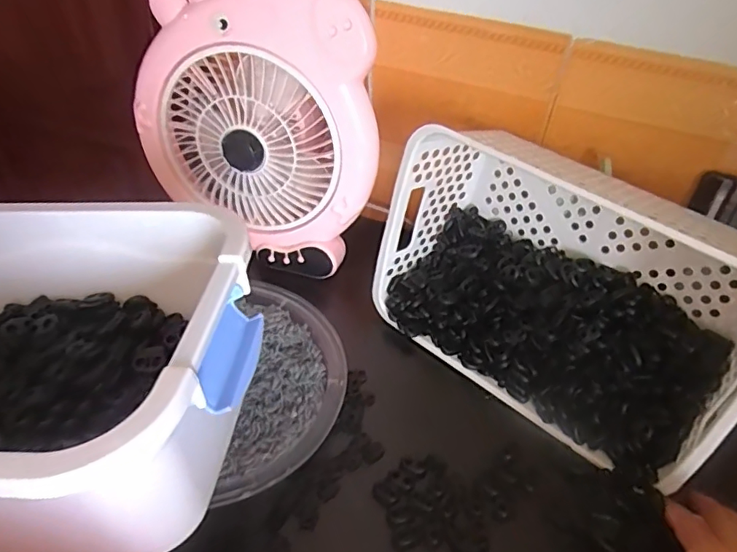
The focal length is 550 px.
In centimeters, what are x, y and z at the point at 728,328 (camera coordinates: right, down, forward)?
(29.9, 4.4, 45.1)

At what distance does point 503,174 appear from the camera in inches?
21.15

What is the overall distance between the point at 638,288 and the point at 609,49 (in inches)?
8.25

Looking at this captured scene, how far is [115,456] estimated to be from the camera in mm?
214

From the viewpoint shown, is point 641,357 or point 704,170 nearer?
point 641,357

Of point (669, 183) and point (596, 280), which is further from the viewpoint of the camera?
point (669, 183)

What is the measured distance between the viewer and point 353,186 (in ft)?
1.736

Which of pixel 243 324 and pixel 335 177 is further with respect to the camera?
pixel 335 177

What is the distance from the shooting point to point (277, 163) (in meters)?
0.532

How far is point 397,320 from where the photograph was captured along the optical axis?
0.544m

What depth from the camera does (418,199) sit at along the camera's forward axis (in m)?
0.519

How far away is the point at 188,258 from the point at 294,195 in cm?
20.9

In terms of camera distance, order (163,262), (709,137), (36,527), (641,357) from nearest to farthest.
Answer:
1. (36,527)
2. (163,262)
3. (641,357)
4. (709,137)

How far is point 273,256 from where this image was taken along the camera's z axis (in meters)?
0.586

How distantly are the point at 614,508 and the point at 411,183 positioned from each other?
305 millimetres

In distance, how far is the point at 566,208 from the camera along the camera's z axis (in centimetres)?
50.8

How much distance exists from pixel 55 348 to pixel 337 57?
0.315 m

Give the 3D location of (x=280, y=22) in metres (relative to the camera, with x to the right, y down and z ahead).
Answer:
(-0.075, -0.216, 0.468)

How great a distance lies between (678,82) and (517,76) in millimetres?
138

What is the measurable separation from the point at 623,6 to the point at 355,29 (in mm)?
463

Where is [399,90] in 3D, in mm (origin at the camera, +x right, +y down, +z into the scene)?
(33, -194, 574)

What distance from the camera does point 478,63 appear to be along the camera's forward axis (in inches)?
20.84

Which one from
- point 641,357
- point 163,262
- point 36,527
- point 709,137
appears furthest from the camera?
point 709,137
